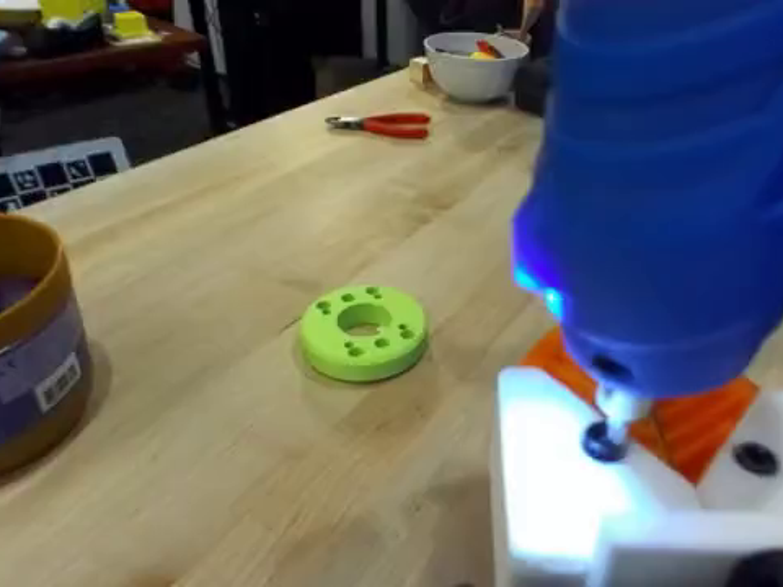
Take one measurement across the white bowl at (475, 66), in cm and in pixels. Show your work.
True span ≈ 12.7 cm
Opposite edges: (429, 67), (519, 67)
Apparent span = 519 − 429 = 90 px
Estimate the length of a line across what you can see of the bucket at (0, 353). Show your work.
True span ≈ 14.3 cm
Opposite edges: (22, 217), (22, 465)
Apparent span = 465 − 217 = 248 px
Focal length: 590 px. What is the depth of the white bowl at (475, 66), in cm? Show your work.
Depth = focal length × true span / apparent span = 590 × 12.7 / 90 = 83.3 cm
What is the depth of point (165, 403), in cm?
37.2
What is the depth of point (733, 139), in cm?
8.5
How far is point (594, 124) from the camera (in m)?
0.093
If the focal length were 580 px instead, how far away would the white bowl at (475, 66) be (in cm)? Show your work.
Depth = focal length × true span / apparent span = 580 × 12.7 / 90 = 81.8 cm
